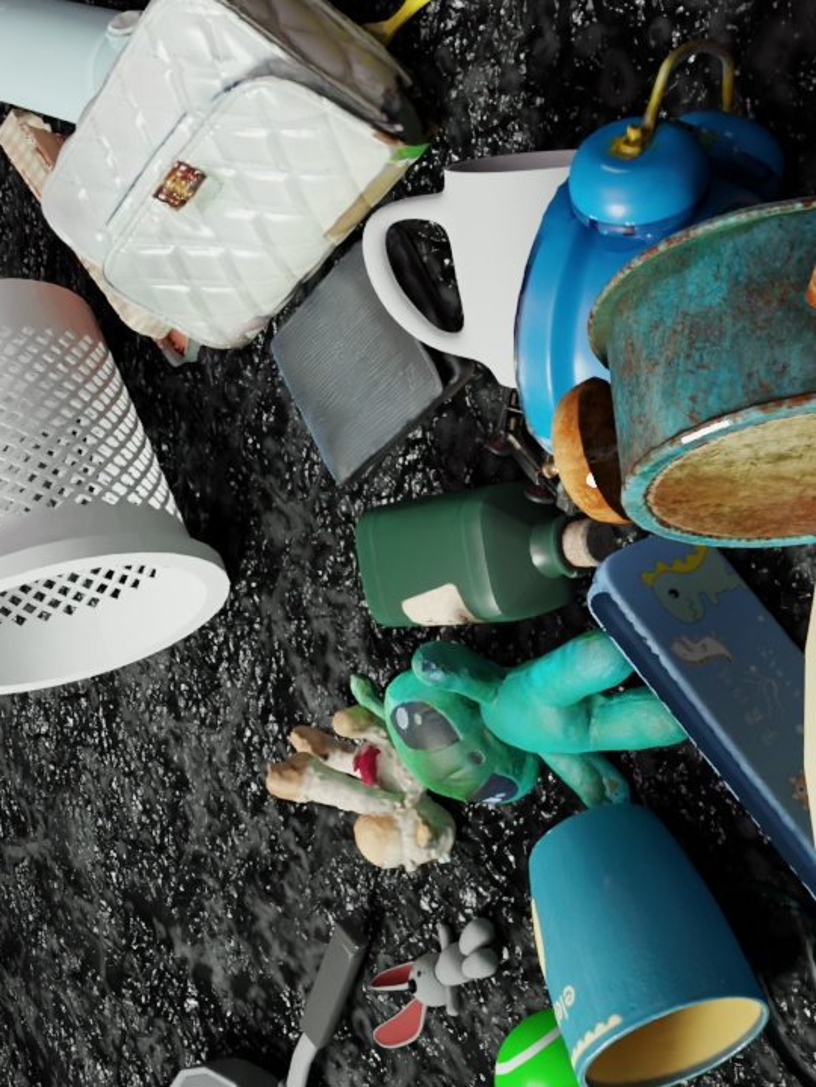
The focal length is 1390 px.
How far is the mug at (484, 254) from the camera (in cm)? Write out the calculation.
Edges: (506, 155), (506, 387)
True span ≈ 9.7 cm
Span in the image = 387 - 155 = 232 px
Depth = focal length * true span / span in the image = 1390 * 9.7 / 232 = 58.1 cm
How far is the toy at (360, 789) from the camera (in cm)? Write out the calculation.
Edges: (290, 732), (453, 847)
True span ≈ 10.7 cm
Span in the image = sqrt((453 - 290)^2 + (847 - 732)^2) = 199 px
Depth = focal length * true span / span in the image = 1390 * 10.7 / 199 = 74.7 cm
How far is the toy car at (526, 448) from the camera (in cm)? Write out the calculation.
Edges: (503, 388), (572, 517)
True span ≈ 6.4 cm
Span in the image = sqrt((572 - 503)^2 + (517 - 388)^2) = 146 px
Depth = focal length * true span / span in the image = 1390 * 6.4 / 146 = 60.9 cm
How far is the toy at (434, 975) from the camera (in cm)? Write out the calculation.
Edges: (372, 1033), (492, 946)
True span ≈ 8.2 cm
Span in the image = sqrt((492 - 372)^2 + (1033 - 946)^2) = 148 px
Depth = focal length * true span / span in the image = 1390 * 8.2 / 148 = 77.0 cm
